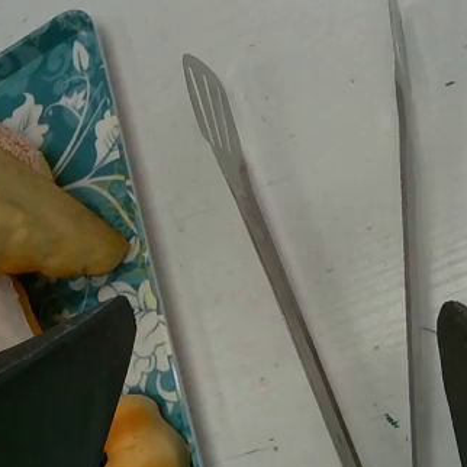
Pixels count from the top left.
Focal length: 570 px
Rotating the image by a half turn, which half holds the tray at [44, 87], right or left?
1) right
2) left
1
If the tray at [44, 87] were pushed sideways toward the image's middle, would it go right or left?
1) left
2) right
2
